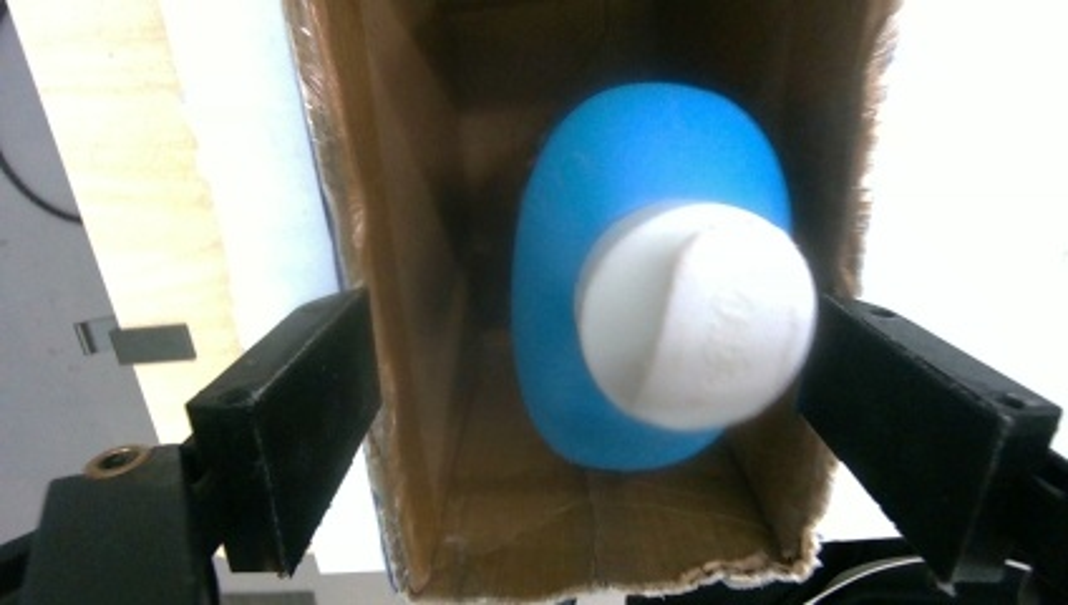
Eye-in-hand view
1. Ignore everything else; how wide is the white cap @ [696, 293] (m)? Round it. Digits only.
0.03
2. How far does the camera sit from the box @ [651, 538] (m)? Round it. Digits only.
0.14
